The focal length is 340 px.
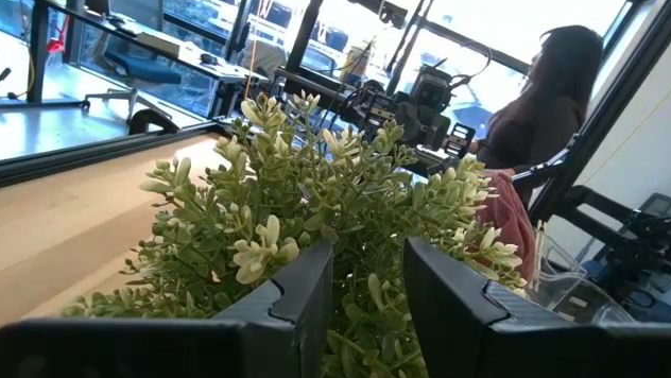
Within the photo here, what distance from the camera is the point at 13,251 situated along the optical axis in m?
0.285

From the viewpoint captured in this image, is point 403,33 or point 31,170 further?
point 403,33

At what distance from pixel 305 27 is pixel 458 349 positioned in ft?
4.414

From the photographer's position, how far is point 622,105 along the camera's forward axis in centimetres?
61.1

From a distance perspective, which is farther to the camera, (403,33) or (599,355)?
(403,33)

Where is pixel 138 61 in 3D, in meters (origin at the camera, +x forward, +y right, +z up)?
(3.046, -1.741, 1.131)

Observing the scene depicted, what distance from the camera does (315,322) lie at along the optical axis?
7.1 centimetres

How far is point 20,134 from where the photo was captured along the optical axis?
2.346m

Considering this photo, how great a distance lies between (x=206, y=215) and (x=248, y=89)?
8.853 ft

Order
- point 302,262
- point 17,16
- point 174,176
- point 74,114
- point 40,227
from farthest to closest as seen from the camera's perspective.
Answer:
1. point 17,16
2. point 74,114
3. point 40,227
4. point 174,176
5. point 302,262

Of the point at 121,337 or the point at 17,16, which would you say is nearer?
the point at 121,337

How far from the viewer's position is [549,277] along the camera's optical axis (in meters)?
0.570

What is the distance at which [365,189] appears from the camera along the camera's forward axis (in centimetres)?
12.5

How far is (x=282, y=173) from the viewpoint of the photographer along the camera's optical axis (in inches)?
5.14

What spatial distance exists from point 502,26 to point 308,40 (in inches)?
108.29

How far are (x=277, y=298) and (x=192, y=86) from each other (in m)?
3.716

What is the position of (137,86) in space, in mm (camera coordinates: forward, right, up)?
(3383, -1945, 1006)

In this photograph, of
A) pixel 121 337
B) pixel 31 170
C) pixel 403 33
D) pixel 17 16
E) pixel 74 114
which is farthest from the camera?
pixel 17 16

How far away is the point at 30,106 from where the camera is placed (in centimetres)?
274.9

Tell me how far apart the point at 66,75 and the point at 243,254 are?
430.0cm

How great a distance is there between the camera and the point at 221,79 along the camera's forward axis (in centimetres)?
209.9

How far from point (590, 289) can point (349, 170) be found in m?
0.540

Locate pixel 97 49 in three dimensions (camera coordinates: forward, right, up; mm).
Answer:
(3172, -2195, 1286)
